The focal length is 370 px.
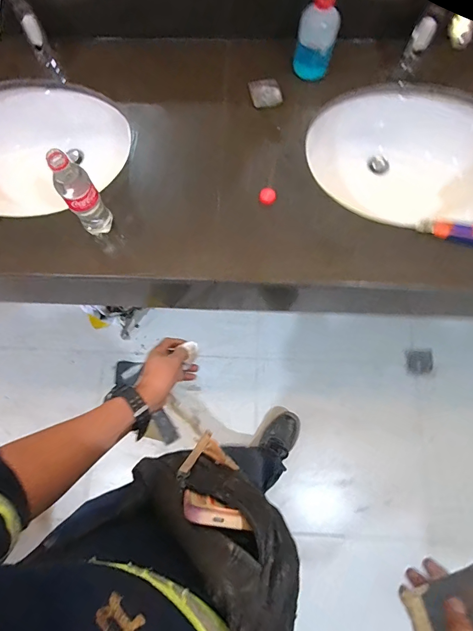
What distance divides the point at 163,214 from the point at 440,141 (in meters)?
0.65

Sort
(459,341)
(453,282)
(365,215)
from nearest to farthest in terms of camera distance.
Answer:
(365,215) → (453,282) → (459,341)

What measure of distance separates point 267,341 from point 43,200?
907 millimetres

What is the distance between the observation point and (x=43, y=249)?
702 millimetres

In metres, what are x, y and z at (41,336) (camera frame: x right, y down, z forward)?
(-0.803, 0.088, 1.468)

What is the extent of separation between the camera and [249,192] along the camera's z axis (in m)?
0.71

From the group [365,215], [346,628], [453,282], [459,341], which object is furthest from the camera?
[459,341]

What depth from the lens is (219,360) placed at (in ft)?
4.70

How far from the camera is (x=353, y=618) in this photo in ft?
3.99

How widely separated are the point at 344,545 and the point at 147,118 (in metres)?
1.45

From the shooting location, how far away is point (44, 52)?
0.80 metres

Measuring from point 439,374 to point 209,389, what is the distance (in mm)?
894

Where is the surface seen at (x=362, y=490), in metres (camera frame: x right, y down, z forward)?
(0.452, 0.636, 1.346)

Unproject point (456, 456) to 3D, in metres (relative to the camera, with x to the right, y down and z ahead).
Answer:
(0.782, 0.507, 1.340)

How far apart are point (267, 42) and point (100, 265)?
58.6cm

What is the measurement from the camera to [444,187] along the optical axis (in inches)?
35.03

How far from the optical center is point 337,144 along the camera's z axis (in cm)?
96.0

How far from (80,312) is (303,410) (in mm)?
970

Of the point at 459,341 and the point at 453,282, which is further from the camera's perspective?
the point at 459,341

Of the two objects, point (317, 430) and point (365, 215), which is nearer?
point (365, 215)

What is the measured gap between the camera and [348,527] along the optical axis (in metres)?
1.32

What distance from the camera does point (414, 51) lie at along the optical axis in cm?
77.0

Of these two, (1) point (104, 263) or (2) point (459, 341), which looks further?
(2) point (459, 341)
